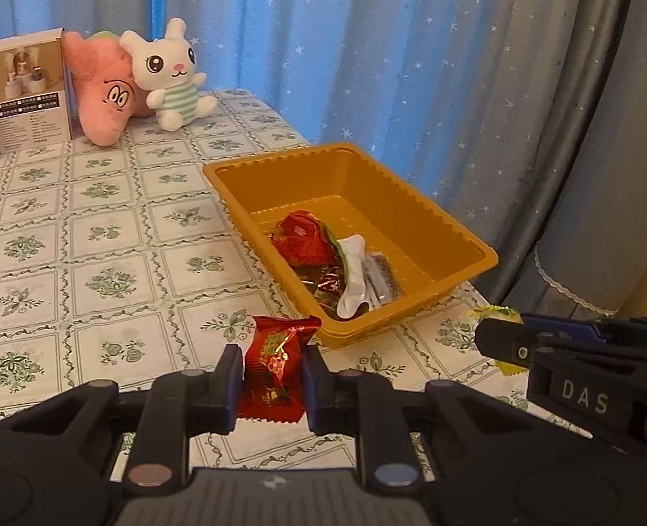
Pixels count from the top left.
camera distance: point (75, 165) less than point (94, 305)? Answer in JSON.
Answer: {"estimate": false}
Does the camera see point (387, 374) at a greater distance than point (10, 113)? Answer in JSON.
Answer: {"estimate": false}
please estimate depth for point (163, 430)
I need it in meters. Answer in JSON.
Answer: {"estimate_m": 0.072}
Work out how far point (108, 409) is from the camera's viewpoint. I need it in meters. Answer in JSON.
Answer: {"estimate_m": 0.080}
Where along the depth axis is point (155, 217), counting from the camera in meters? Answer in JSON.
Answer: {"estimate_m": 0.472}
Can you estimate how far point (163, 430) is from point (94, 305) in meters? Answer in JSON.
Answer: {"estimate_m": 0.341}
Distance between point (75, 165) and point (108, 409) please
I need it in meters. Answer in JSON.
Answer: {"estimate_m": 0.582}
